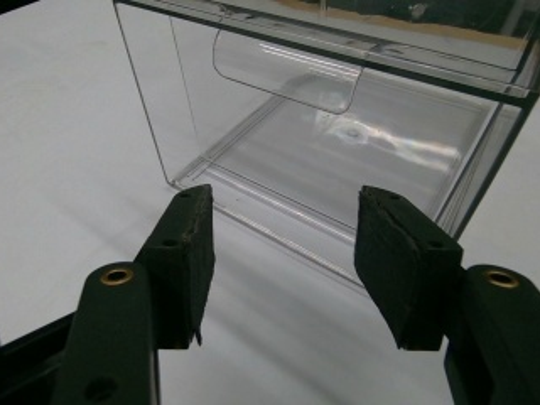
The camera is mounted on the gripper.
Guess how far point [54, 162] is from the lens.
It's about 249 mm away.
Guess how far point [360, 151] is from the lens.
It's about 251 mm away.
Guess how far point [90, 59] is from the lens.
It's about 353 mm away.
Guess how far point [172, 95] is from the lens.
It's about 187 mm away.
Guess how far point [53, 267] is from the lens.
It's about 191 mm away.
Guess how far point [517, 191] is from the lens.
It's about 224 mm away.
